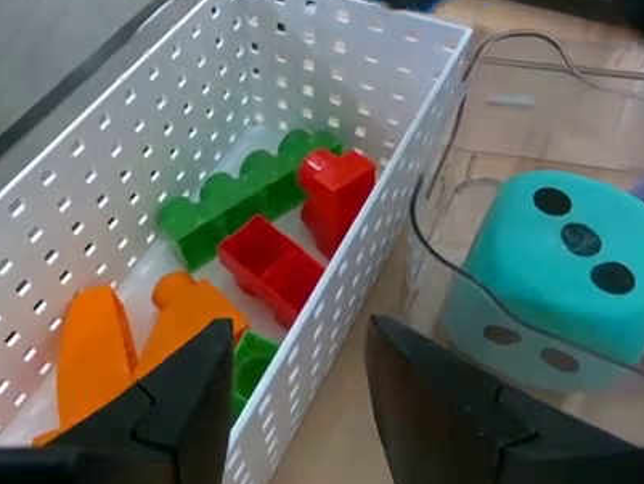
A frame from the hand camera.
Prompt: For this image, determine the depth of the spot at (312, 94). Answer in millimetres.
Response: 348 mm

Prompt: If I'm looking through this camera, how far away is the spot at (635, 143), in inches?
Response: 15.8 in

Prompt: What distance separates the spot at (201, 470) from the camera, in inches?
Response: 2.8 in

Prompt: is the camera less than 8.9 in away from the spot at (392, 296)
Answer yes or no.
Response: no

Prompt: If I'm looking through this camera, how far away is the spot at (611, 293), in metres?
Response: 0.233 m

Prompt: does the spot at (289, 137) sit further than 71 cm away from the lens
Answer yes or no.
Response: no

